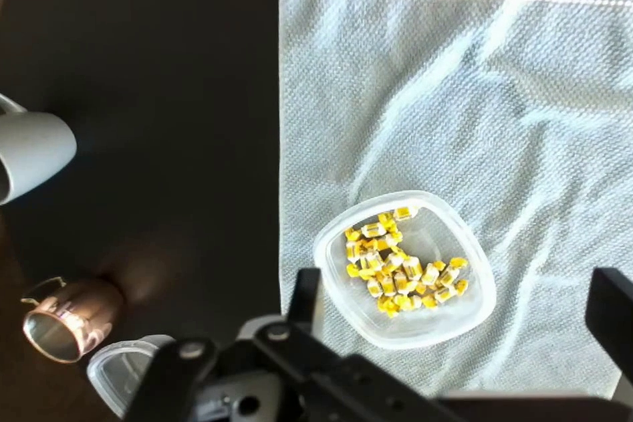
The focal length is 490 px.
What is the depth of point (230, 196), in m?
0.576
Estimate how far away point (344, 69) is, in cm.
47.8
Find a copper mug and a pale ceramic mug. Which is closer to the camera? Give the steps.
Copper mug: at (93, 307), depth ≈ 66.8 cm
Pale ceramic mug: at (39, 158), depth ≈ 55.1 cm
Compare the depths: 55.1 < 66.8
Closer: pale ceramic mug
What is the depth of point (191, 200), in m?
0.595
